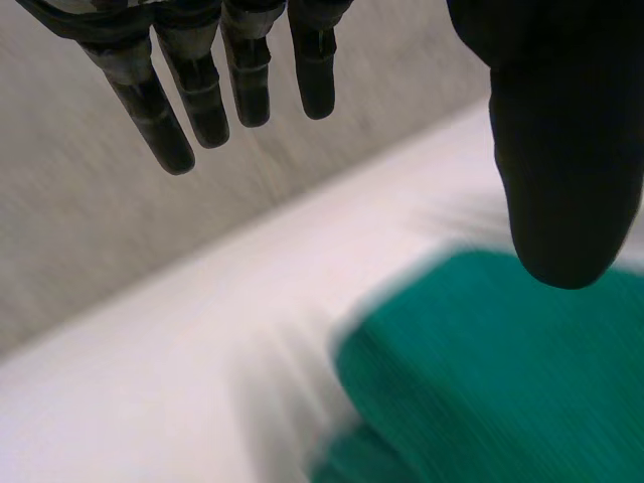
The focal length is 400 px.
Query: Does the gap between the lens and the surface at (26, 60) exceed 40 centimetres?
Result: Yes.
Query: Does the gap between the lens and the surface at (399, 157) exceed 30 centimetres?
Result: Yes.
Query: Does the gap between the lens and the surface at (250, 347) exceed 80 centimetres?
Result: No.
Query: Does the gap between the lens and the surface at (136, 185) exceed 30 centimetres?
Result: Yes.
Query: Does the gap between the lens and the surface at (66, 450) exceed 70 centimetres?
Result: No.
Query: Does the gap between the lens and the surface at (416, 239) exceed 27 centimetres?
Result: Yes.
